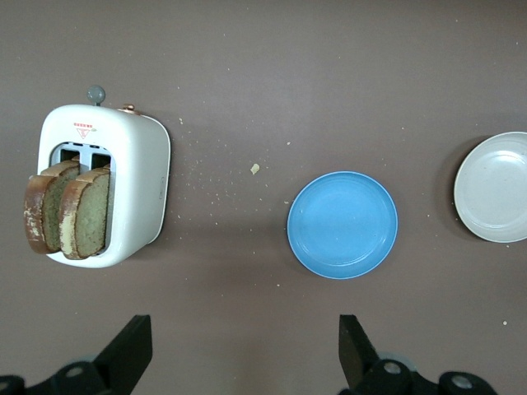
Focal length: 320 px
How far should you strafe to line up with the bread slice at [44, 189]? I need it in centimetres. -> 23.9 to the left
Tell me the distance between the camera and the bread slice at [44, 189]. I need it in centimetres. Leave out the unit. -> 35.5
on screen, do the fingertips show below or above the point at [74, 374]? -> above
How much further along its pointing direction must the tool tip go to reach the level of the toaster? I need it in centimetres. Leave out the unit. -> 26.3
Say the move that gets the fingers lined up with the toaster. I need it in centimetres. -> 17.7 to the left, 12.0 up
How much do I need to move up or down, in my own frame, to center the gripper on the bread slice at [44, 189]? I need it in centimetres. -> 5.8 up
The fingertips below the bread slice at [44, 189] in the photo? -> yes
